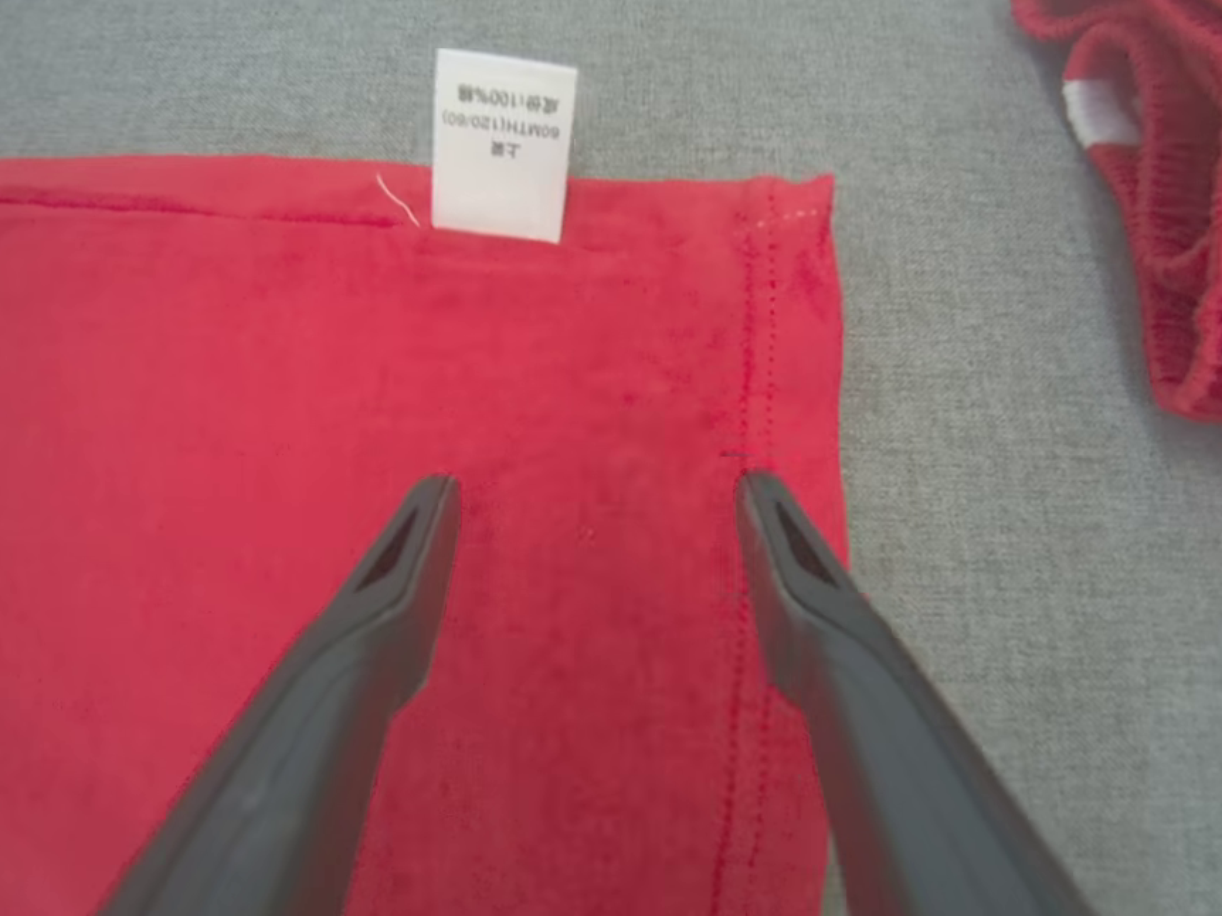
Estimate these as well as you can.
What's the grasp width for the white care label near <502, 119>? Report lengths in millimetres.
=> 25
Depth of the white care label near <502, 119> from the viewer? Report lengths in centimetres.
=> 13
